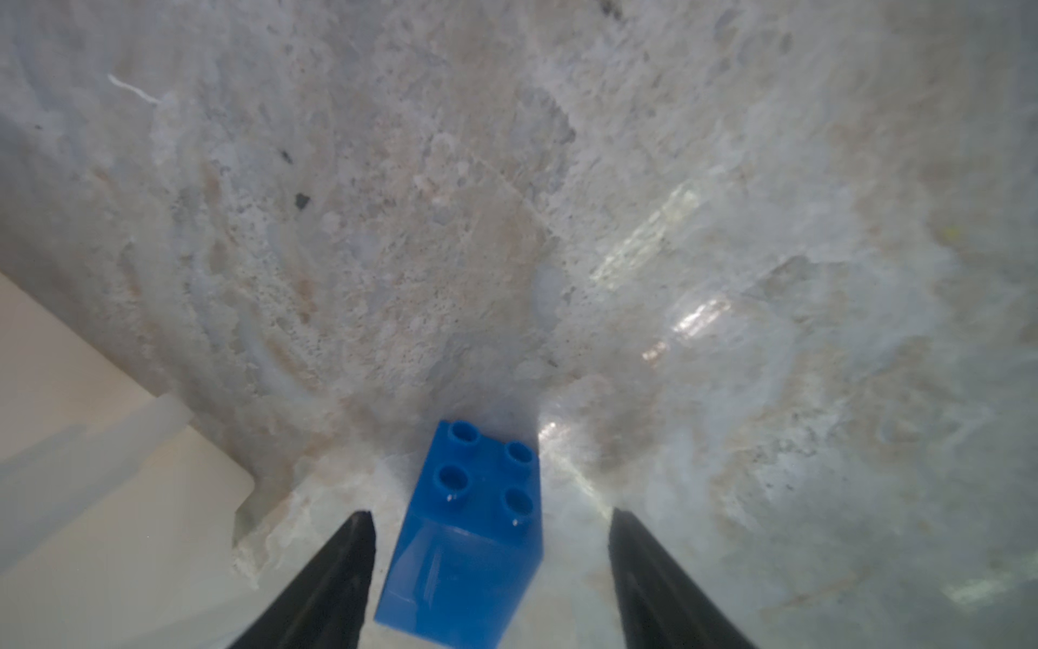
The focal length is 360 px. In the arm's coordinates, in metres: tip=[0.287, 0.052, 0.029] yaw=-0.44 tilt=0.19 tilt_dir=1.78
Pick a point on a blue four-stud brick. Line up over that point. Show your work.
Blue four-stud brick: pixel (465, 539)
Spot straight below the gripper: (502, 532)
Offset right in the image ≈ -0.007 m
Offset up in the image ≈ 0.011 m
Image right, in the arm's axes = (cos(yaw), sin(yaw)) = (cos(-0.44), sin(-0.44)) = (0.905, -0.426)
Image up, in the arm's axes = (-sin(yaw), cos(yaw)) = (0.426, 0.905)
Move = offset right × image right + offset up × image up = -0.007 × (0.905, -0.426) + 0.011 × (0.426, 0.905) = (-0.002, 0.013) m
Goal = tip + move = (0.287, 0.052) + (-0.002, 0.013) = (0.285, 0.065) m
Distance to move = √((-0.002)² + 0.013²) = 0.013 m
Lined up before moving (within 0.02 m)? 0.013 < 0.02, so yes
